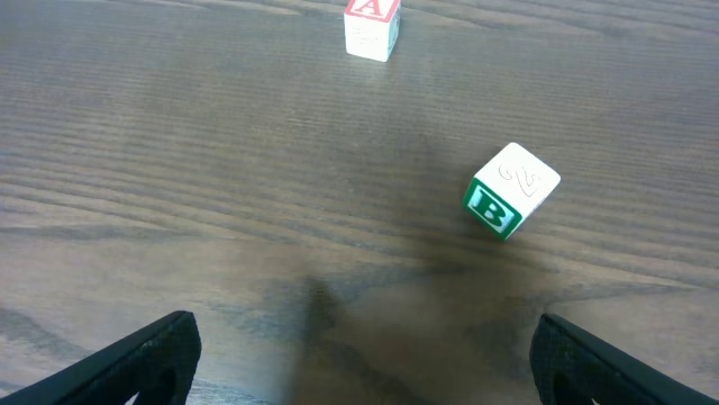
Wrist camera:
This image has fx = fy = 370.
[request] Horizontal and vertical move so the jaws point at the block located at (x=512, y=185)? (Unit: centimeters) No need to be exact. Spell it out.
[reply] right seven centimetres, up zero centimetres
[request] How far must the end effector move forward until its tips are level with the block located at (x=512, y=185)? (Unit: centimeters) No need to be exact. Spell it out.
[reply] nine centimetres
